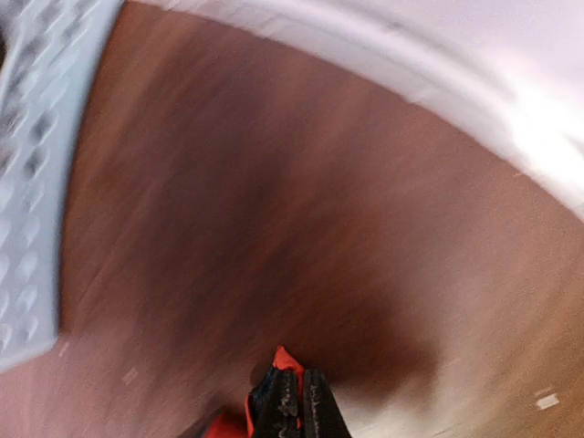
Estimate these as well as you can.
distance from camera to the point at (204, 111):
4.1 inches
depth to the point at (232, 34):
4.1 inches
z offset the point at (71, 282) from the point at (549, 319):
1.3 inches
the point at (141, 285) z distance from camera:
4.3 inches
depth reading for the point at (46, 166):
3.9 inches
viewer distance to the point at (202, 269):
4.1 inches
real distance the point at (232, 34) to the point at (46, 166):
3.7 inches
